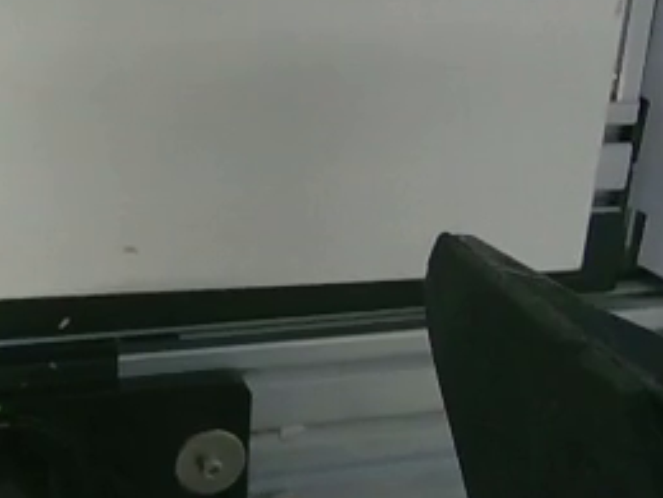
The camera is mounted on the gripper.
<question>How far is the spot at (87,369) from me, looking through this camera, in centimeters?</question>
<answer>Roughly 39.1 cm</answer>
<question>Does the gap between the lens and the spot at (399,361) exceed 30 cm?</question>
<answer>Yep</answer>
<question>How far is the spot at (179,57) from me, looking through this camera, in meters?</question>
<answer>Roughly 0.353 m</answer>
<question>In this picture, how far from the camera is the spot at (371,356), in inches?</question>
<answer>Roughly 17.1 in</answer>
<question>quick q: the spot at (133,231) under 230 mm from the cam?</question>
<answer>Nope</answer>
